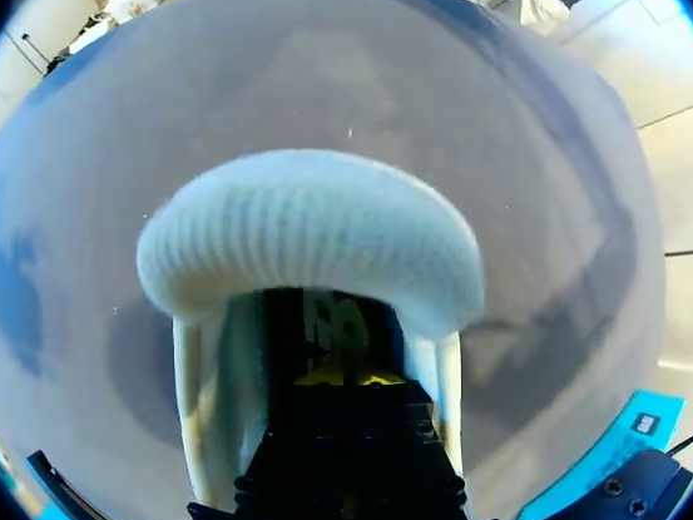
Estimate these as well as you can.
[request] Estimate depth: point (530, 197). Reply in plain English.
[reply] I'd estimate 6.6 inches.
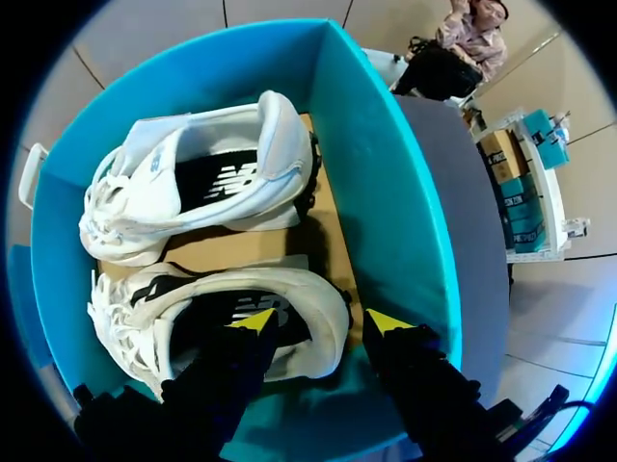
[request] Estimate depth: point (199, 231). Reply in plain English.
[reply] I'd estimate 7.4 inches.
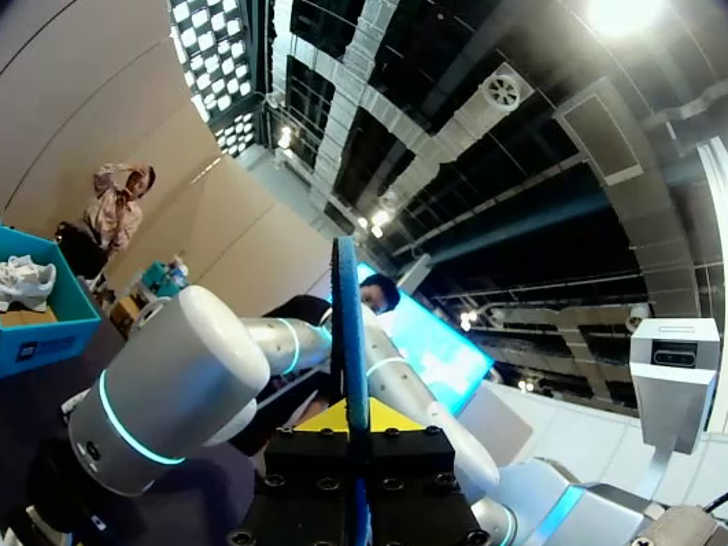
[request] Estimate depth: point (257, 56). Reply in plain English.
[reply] I'd estimate 176.7 inches.
